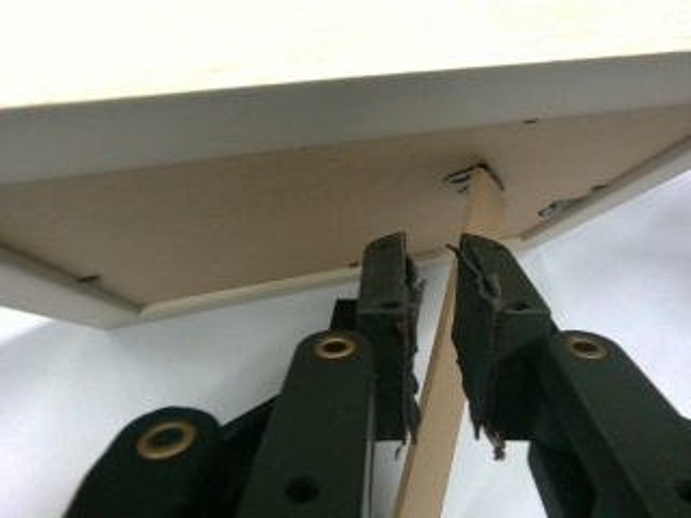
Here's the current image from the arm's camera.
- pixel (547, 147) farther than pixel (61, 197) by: 2.7 cm
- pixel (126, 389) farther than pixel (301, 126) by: 14.9 cm
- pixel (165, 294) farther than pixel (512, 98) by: 13.5 cm
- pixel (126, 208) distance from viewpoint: 12.3 cm
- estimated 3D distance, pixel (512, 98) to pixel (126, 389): 21.9 cm
